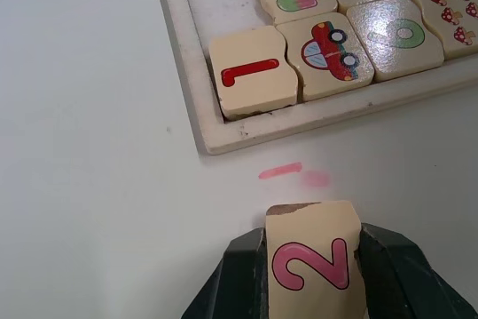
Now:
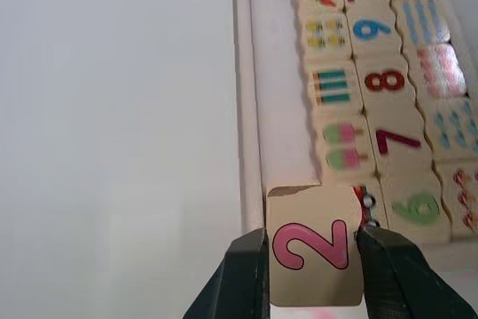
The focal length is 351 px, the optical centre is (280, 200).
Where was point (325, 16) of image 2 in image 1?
out of view
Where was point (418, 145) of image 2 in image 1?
out of view
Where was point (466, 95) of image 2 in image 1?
out of view
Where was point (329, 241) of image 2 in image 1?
moved
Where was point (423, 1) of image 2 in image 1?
out of view
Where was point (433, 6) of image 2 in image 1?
out of view
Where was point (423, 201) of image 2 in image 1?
[402, 25]
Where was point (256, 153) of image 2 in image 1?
[188, 16]
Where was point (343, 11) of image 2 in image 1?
out of view
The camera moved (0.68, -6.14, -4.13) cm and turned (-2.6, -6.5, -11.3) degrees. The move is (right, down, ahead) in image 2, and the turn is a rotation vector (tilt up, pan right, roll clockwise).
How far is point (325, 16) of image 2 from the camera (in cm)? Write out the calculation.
In image 1: out of view, so can't triangulate
Depth ≈ 20.7 cm
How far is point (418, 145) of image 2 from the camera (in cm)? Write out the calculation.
In image 1: out of view, so can't triangulate
Depth ≈ 17.4 cm
